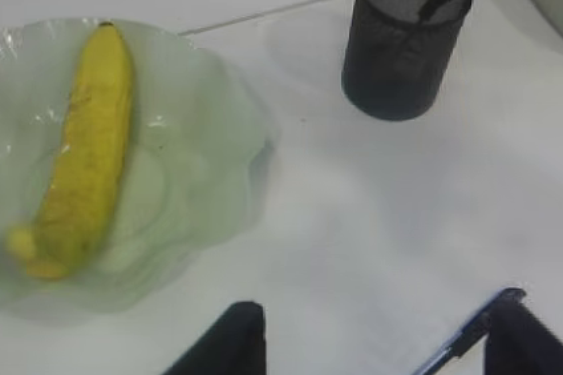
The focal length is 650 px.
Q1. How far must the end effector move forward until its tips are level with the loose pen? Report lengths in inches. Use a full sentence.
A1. For the fingertips to be even with the loose pen, the arm must advance 9.0 inches.

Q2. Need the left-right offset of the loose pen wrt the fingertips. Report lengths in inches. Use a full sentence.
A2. Taken left-right from the claw, the loose pen is located 1.4 inches to the right.

